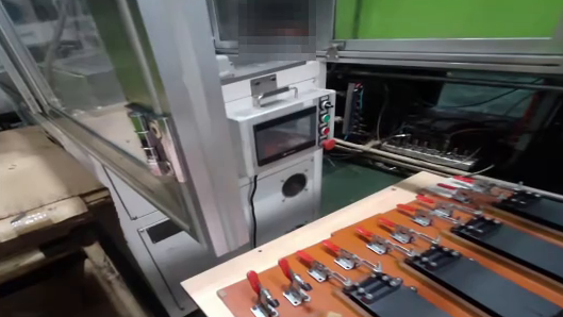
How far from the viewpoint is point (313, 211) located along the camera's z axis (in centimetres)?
123.8

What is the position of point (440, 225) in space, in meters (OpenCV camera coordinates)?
(0.338, 0.198, 0.796)

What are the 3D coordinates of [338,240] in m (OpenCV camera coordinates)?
(0.119, 0.235, 0.733)

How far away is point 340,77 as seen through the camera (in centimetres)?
207.6

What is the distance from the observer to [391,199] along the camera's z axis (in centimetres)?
89.5

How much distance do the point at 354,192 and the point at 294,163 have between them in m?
1.045

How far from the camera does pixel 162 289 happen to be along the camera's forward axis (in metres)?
0.912

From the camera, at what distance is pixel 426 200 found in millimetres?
867

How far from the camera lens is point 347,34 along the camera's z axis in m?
1.910

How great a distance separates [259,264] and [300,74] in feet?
1.967

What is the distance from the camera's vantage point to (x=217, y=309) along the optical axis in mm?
555

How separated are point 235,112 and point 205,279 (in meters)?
0.486

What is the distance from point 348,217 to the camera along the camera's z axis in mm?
823

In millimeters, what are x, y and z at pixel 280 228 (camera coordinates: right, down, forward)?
(-6, 316, 1133)

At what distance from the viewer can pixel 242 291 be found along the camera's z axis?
0.582 meters
